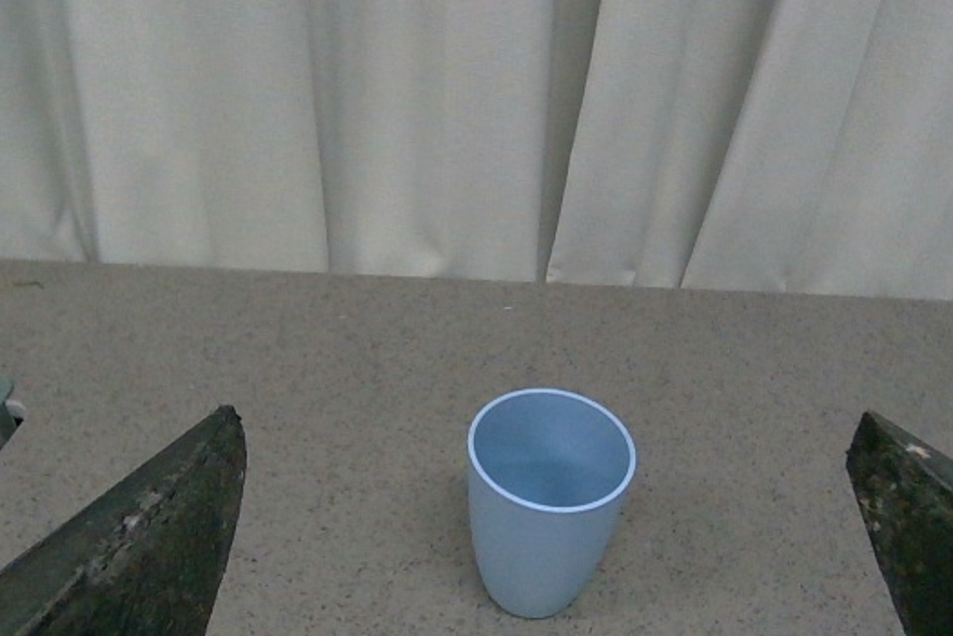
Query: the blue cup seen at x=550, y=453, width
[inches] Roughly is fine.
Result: About 3 inches.
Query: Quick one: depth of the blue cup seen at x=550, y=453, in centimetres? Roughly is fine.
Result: That's 39 centimetres.
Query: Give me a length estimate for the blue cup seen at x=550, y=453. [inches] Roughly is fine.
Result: Around 4 inches, longest side.
